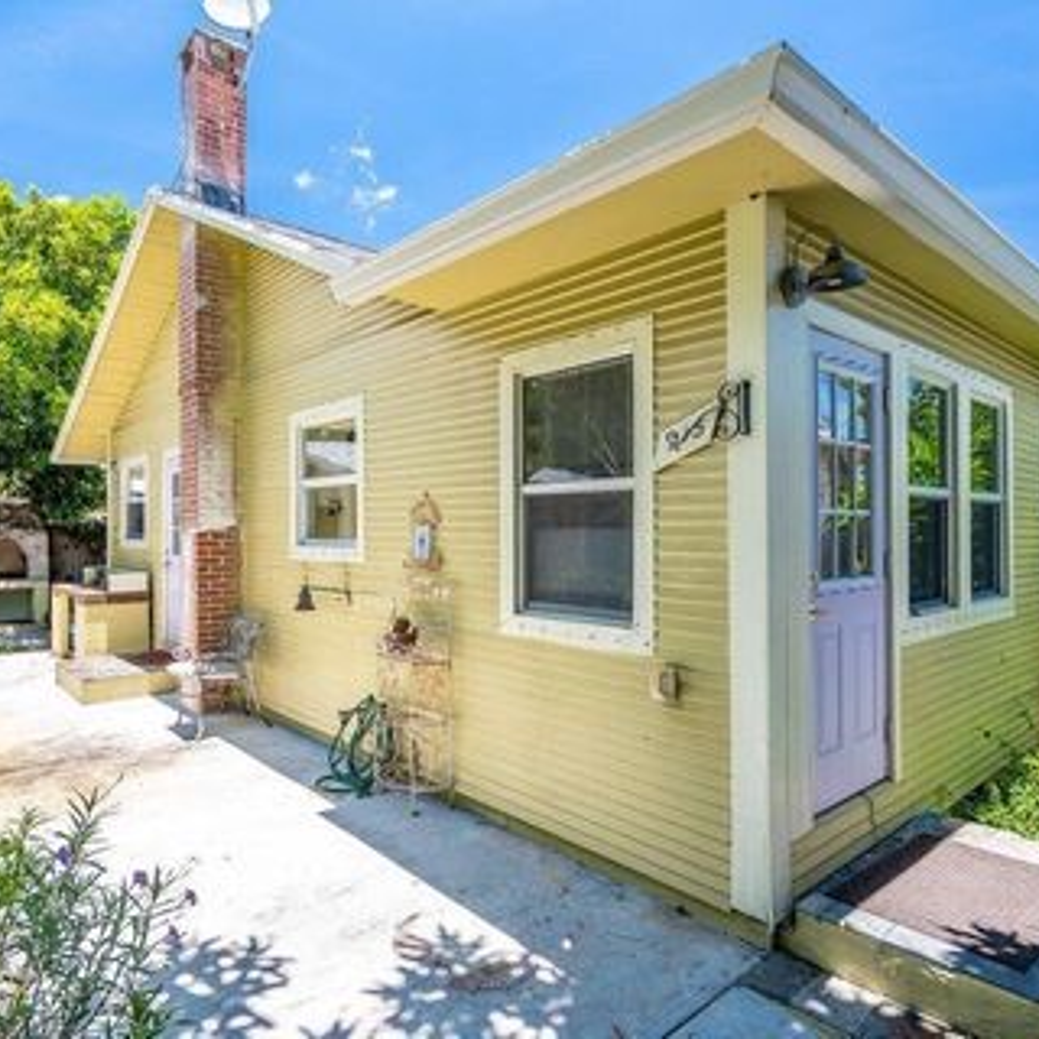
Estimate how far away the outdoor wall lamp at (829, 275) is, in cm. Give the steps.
Edges: (779, 291), (866, 267)
True size ~ 37.9 cm
Size in pixels = sqrt((866 - 779)**2 + (291 - 267)**2) = 90 px
Focal length ~ 760 px
Depth = focal length * true size / size in pixels = 760 * 37.9 / 90 = 320.0 cm
